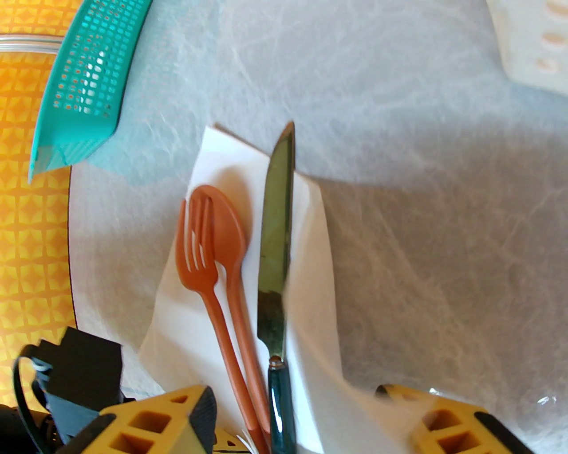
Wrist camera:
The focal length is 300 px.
Horizontal side of the fingertips where the orange fork located at (197, 265) appears: left
Carrying the orange fork located at (197, 265) to the white paper napkin located at (310, 284) means a horizontal move to the right in the frame.
To avoid the reddish-brown spoon located at (229, 230), the gripper should sidestep right.
